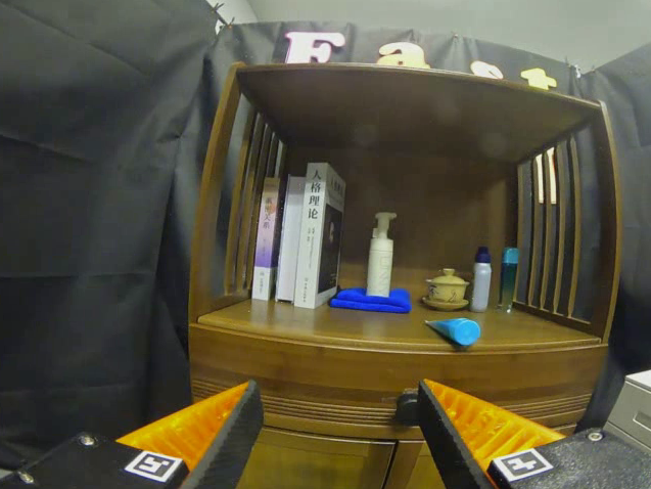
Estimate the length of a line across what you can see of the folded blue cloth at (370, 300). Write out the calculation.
True size ≈ 13.2 cm
Opposite edges: (331, 299), (410, 301)
Size in the image = √((410 − 331)² + (301 − 299)²) = 79 px
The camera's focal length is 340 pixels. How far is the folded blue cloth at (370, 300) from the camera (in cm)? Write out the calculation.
Distance = focal length × true size / size in the image = 340 × 13.2 / 79 = 56.8 cm
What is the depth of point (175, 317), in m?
1.00
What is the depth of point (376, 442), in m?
0.34
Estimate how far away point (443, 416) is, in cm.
10.4
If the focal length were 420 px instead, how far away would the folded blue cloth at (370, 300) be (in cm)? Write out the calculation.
Distance = focal length × true size / size in the image = 420 × 13.2 / 79 = 70.2 cm
